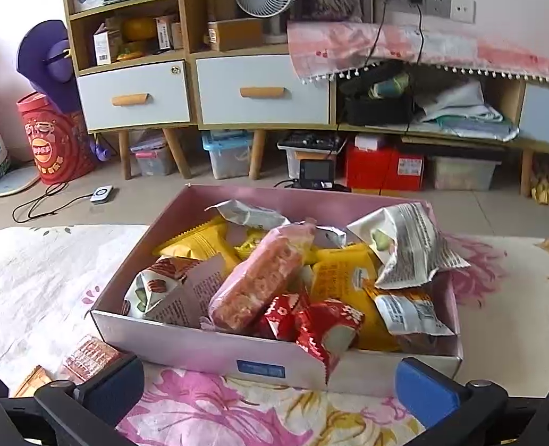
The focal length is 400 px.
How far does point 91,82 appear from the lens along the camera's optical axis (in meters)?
1.077

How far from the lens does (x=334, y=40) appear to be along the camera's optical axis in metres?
0.966

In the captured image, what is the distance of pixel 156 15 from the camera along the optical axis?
114.1 cm

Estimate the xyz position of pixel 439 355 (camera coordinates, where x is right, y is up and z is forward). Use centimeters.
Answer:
(9.9, -7.7, 21.1)

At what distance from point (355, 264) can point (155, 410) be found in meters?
0.180

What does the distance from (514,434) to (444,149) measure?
3.656 feet

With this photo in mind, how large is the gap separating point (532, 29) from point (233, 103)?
3.421 ft

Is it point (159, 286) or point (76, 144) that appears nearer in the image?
point (159, 286)

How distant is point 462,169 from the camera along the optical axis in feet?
3.610

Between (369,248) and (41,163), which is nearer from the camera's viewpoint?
(369,248)

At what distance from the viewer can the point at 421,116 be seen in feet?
3.359

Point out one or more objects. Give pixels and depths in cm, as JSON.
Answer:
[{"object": "pink box", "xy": [219, 353], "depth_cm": 24.3}]

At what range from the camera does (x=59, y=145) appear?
4.200ft

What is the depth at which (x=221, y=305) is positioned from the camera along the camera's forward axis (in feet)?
0.783

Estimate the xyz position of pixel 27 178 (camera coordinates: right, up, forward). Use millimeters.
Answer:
(-1022, 209, 1407)

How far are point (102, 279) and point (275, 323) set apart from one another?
21.8 centimetres

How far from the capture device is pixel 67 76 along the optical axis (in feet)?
3.694

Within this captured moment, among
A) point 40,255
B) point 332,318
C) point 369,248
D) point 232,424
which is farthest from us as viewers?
point 40,255
